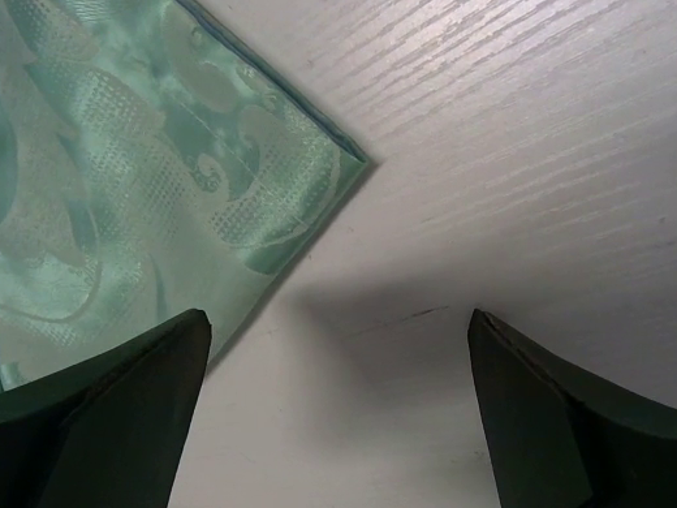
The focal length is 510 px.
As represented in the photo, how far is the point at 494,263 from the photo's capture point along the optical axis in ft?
0.447

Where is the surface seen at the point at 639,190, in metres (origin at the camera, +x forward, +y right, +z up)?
(0.115, 0.070, 0.015)

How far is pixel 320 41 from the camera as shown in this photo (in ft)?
0.462

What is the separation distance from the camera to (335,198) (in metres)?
0.153

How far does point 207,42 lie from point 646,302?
14.2cm

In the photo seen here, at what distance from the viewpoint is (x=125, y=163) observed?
0.625 ft

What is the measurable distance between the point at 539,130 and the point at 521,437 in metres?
0.071

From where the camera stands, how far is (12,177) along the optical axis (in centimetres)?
22.4

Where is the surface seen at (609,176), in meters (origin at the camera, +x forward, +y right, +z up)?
(0.117, 0.064, 0.018)

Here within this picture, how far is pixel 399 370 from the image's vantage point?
0.528ft

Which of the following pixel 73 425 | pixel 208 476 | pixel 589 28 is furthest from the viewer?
pixel 208 476

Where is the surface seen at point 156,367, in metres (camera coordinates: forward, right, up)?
(0.113, -0.040, -0.025)

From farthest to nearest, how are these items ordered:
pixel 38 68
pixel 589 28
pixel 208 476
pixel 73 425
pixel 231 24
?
pixel 208 476
pixel 38 68
pixel 231 24
pixel 589 28
pixel 73 425

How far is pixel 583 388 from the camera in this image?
88 millimetres

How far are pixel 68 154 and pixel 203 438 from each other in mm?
128

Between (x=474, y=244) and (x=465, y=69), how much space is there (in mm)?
45

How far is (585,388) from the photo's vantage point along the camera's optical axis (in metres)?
0.088

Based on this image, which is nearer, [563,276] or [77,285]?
[563,276]

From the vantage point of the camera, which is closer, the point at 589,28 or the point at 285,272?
the point at 589,28

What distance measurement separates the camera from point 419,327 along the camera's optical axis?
6.03 inches

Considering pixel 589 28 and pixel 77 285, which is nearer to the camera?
pixel 589 28

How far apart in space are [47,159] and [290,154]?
0.389 ft

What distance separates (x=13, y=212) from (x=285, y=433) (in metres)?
0.156
